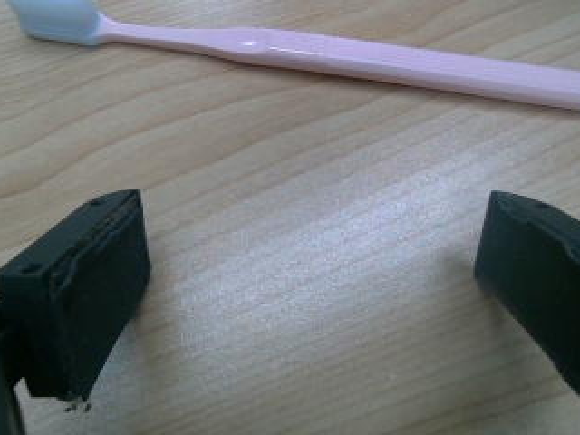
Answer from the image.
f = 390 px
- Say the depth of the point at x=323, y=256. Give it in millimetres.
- 103 mm.
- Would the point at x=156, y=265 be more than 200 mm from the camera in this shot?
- Nope.
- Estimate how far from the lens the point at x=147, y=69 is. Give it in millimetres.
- 128 mm.
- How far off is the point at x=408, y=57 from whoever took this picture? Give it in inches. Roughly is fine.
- 5 in.
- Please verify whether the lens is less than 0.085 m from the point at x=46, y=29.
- Nope.
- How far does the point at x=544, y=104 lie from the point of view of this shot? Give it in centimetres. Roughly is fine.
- 12 cm.
